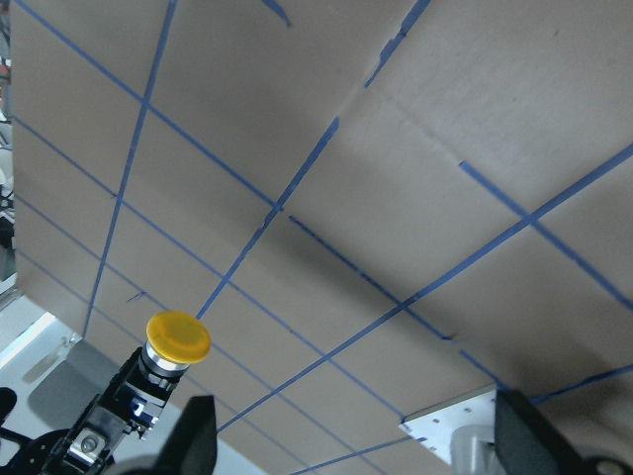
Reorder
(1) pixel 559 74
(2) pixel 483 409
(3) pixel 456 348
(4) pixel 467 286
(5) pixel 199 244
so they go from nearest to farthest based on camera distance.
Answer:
1. (1) pixel 559 74
2. (4) pixel 467 286
3. (3) pixel 456 348
4. (2) pixel 483 409
5. (5) pixel 199 244

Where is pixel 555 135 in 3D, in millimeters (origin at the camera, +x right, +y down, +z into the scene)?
(233, -101, 452)

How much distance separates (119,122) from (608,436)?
875 millimetres

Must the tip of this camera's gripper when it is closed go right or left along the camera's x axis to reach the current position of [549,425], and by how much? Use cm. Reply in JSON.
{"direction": "right", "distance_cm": 4.9}

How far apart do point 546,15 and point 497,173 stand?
162mm

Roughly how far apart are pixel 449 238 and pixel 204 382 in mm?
834

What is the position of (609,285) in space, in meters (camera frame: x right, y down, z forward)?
(0.335, 0.055, 0.527)

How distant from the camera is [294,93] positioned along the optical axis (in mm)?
548

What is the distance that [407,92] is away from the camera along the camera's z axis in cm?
48.8

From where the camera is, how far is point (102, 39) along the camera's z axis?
62.2 centimetres

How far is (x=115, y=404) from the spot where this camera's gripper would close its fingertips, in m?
0.240

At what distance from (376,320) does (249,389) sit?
487 mm

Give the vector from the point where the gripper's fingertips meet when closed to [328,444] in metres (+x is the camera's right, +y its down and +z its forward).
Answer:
(0.013, 0.433, 0.929)

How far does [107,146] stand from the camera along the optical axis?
0.759 m

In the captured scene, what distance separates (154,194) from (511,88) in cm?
58.1

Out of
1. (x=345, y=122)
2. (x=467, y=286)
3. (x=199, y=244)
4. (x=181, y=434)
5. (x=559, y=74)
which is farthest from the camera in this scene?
(x=199, y=244)

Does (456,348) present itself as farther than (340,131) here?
Yes

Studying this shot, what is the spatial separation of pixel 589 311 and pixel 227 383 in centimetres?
82.8

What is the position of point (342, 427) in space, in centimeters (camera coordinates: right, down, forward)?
(5.3, 41.3, 100.4)

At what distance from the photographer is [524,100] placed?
445 millimetres

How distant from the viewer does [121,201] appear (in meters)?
0.839

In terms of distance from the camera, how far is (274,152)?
616 mm

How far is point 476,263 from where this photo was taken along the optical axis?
586 mm

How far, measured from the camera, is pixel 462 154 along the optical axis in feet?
1.659

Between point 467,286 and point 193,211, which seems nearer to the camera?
point 467,286

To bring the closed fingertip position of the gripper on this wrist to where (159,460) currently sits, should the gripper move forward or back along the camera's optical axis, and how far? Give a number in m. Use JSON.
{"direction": "back", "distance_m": 0.048}

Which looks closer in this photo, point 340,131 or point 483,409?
point 340,131
